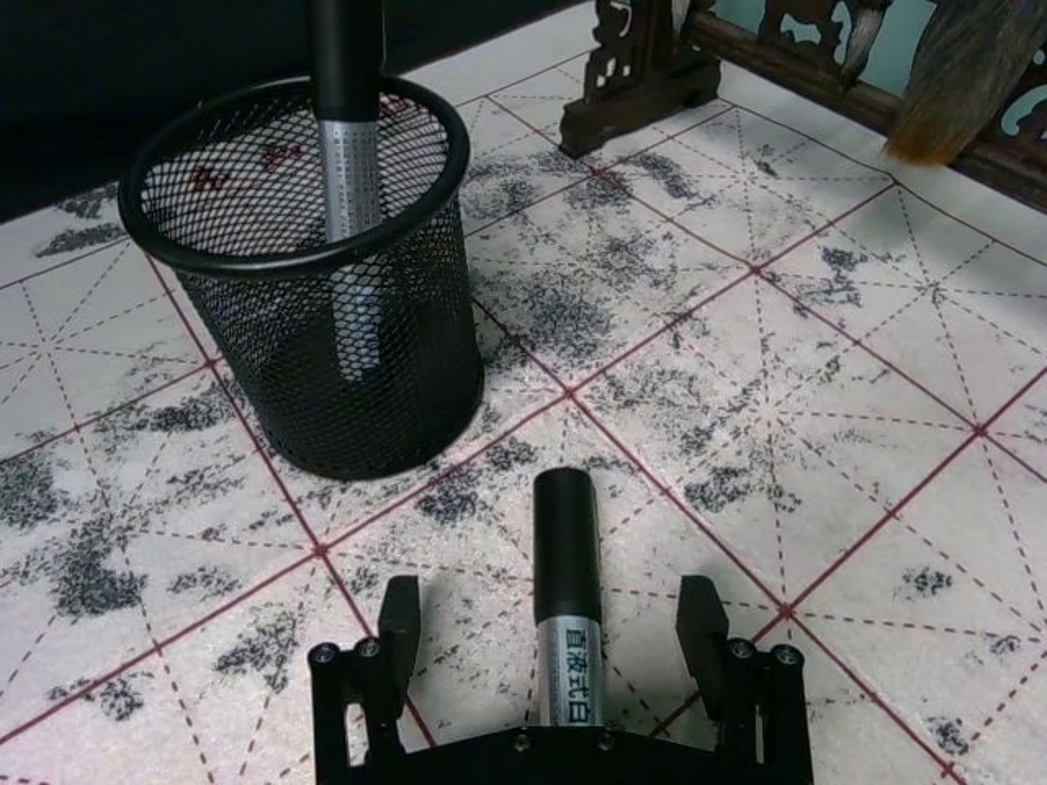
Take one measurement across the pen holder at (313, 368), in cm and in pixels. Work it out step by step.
True size: about 12.6 cm
Edges: (237, 91), (465, 427)
Apparent size = sqrt((465 - 237)^2 + (427 - 91)^2) = 406 px
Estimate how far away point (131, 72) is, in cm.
40.4
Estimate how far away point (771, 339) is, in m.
0.248
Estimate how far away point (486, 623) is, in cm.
18.7
